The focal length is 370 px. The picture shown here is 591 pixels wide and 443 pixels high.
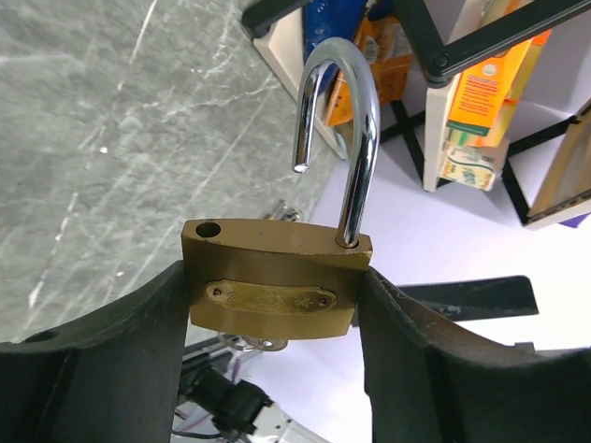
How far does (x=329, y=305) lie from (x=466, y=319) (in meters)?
0.103

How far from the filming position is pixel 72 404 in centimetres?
6.2

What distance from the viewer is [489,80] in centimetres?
36.5

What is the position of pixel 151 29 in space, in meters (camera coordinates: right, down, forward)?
(-0.122, -0.164, 0.309)

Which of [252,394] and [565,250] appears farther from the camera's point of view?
[565,250]

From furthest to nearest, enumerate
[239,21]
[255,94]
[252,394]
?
[252,394], [255,94], [239,21]

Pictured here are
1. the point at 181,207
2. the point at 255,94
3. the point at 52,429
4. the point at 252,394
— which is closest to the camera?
the point at 52,429

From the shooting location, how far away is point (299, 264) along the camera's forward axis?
123mm

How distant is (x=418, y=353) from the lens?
2.84 inches

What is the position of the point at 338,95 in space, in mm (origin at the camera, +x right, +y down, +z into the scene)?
(68, -200, 584)

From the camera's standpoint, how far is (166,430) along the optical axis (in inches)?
4.16

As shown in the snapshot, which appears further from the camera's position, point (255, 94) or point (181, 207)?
point (255, 94)

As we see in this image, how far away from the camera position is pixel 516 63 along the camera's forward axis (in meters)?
0.347

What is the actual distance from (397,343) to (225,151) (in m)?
0.415

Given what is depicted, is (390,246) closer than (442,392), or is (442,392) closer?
(442,392)

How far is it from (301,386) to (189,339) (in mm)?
829

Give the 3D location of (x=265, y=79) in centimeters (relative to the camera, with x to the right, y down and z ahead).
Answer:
(-4.0, -18.5, 47.9)

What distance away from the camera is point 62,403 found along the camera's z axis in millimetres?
60

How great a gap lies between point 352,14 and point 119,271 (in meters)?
0.423

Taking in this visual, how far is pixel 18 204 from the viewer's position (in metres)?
0.270

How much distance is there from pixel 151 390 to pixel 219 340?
63.0cm

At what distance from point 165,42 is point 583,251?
2.592 ft

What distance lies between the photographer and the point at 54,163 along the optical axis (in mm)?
282
